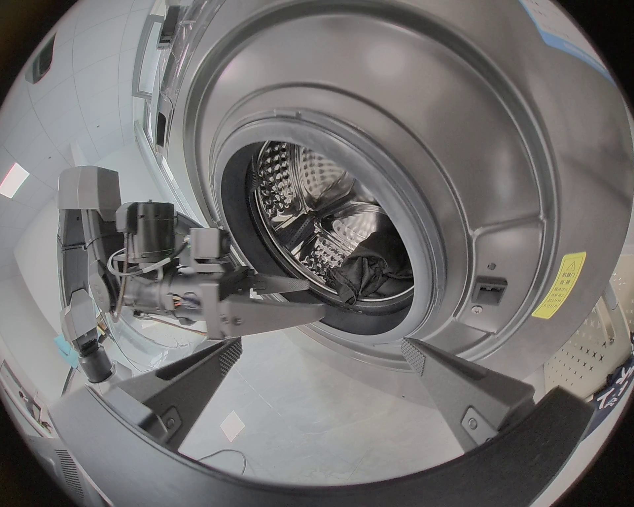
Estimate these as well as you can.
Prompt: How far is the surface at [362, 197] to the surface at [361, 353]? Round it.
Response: 35 centimeters

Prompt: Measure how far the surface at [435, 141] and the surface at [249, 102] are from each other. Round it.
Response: 13 centimeters

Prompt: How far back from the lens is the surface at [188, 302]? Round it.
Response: 13 centimeters

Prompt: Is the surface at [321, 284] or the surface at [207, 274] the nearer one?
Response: The surface at [207, 274]

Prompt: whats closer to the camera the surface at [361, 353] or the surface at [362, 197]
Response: The surface at [361, 353]

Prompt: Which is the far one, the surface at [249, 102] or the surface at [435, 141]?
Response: The surface at [249, 102]

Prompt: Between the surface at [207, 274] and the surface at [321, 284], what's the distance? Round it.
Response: 25 centimeters

